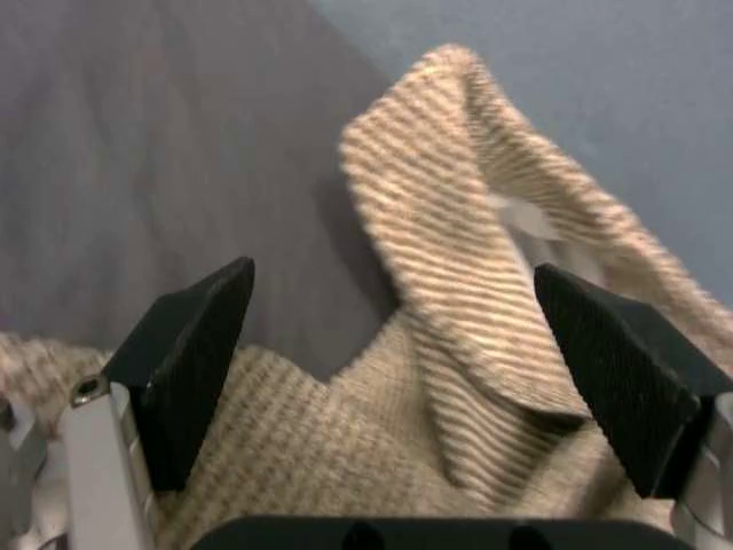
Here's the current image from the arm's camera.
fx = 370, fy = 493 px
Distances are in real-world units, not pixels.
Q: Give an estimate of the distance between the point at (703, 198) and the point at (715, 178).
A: Around 0.019 m, point to point.
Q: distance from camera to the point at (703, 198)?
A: Maybe 0.352 m.
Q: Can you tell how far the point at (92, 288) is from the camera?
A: About 0.135 m.
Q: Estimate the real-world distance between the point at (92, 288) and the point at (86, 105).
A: 0.061 m
